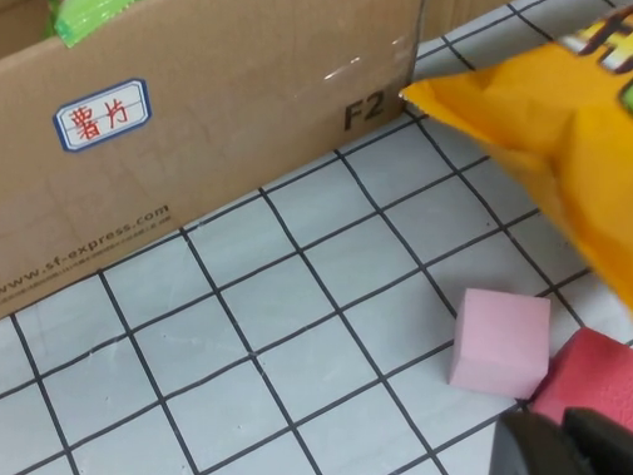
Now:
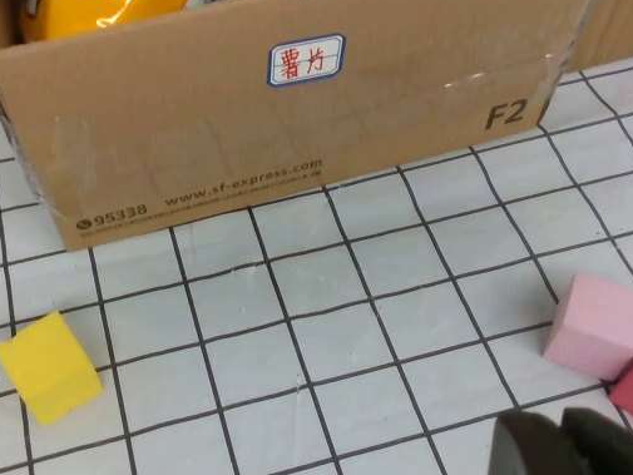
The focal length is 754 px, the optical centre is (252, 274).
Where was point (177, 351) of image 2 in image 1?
[40, 467]
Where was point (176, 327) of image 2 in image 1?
[34, 437]
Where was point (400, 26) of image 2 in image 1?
[207, 53]
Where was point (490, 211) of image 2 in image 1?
[368, 221]
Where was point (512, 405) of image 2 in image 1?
[424, 451]
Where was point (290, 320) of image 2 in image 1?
[164, 400]
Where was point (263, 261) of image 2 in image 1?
[125, 333]
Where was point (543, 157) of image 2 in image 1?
[415, 146]
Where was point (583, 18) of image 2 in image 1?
out of view
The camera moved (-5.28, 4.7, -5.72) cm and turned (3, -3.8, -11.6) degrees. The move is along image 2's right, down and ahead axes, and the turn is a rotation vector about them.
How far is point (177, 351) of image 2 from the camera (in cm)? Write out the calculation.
Match in image 1: (40, 467)
Lens distortion: small
With the camera's turn undone = (40, 467) rotated by (-3, 3.8, 11.6) degrees = (52, 464)
Parallax in x = 52 − 177 = -125 px
Pixels from centre = 52 − 252 = -200 px
Depth = (focal length × move right − pixels from centre × move ahead) ÷ parallax = (754 × (-5.28) − (-200) × (-5.72)) ÷ (-125) = (-3981.12 − 1144) ÷ (-125) = -5125.12 ÷ (-125) = 41.0 cm
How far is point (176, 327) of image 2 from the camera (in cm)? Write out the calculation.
Match in image 1: (34, 437)
Lens distortion: small
With the camera's turn undone = (34, 437) rotated by (-3, 3.8, 11.6) degrees = (53, 433)
Parallax in x = 53 − 176 = -123 px
Pixels from centre = 53 − 252 = -199 px
Depth = (focal length × move right − pixels from centre × move ahead) ÷ parallax = (754 × (-5.28) − (-199) × (-5.72)) ÷ (-123) = (-3981.12 − 1138.28) ÷ (-123) = -5119.4 ÷ (-123) = 41.6 cm
